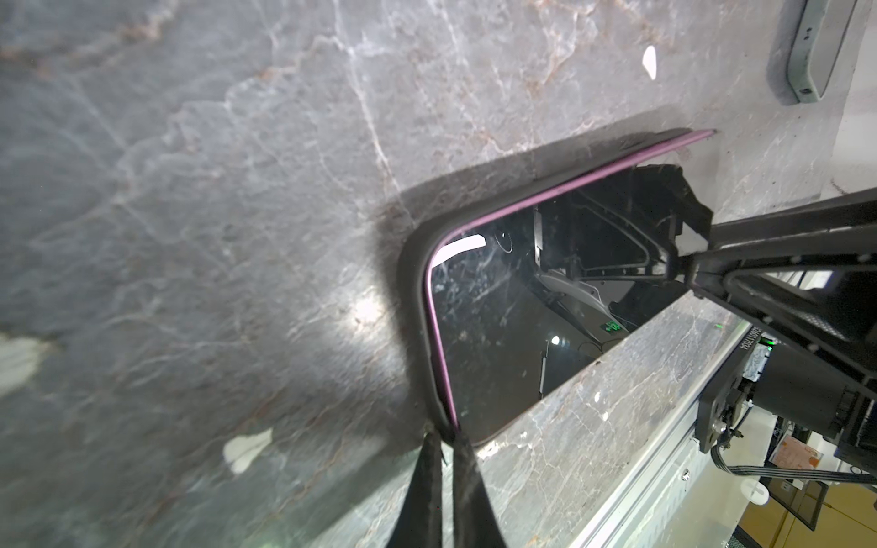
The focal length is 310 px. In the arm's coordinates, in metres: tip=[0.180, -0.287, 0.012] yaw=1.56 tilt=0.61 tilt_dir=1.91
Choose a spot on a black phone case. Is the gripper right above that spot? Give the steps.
Black phone case: pixel (411, 284)
Spot straight below the gripper: (432, 430)
Error right in the image ≈ -0.009 m
Error up in the image ≈ 0.050 m
Image right, in the arm's axes = (cos(yaw), sin(yaw)) = (cos(1.56), sin(1.56)) = (0.011, 1.000)
Image up, in the arm's axes = (-sin(yaw), cos(yaw)) = (-1.000, 0.011)
Move = error right · image right + error up · image up = -0.009 · (0.011, 1.000) + 0.050 · (-1.000, 0.011) = (-0.050, -0.008) m
New position = tip + move = (0.180, -0.287) + (-0.050, -0.008) = (0.130, -0.295) m
Distance to move = √((-0.050)² + (-0.008)²) = 0.051 m
Lined up (within 0.02 m)? 0.051 ≥ 0.02, so no
